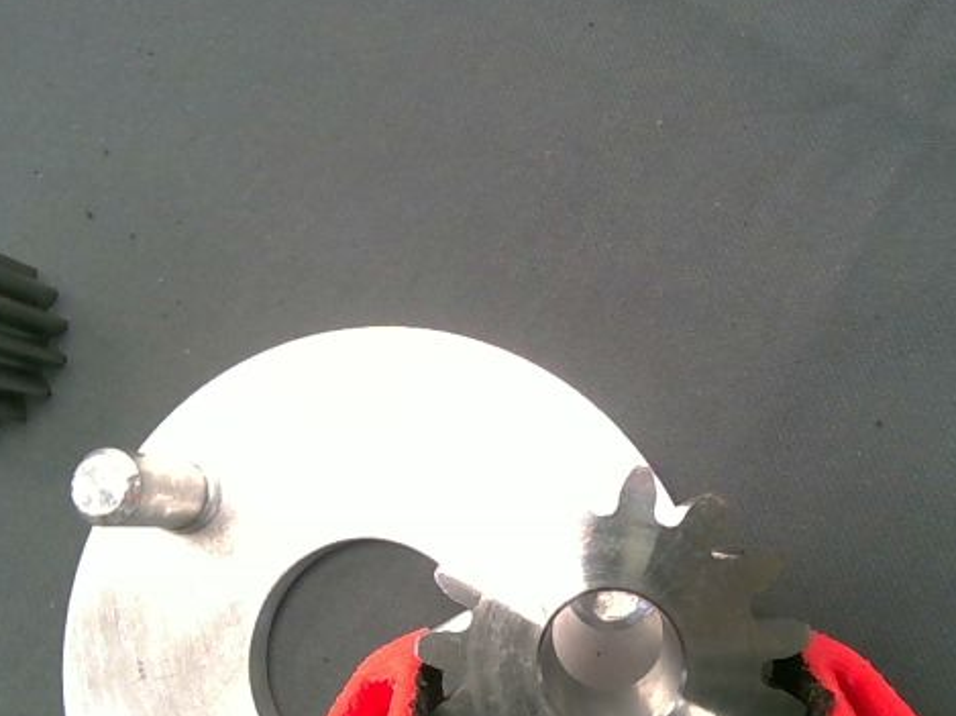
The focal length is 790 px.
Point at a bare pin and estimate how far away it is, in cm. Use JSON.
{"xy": [133, 486], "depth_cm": 14.0}
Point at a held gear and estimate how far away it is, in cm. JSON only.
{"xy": [612, 692], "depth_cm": 8.7}
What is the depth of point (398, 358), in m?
0.16
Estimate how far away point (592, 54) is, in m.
0.17
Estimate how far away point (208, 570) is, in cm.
16.0
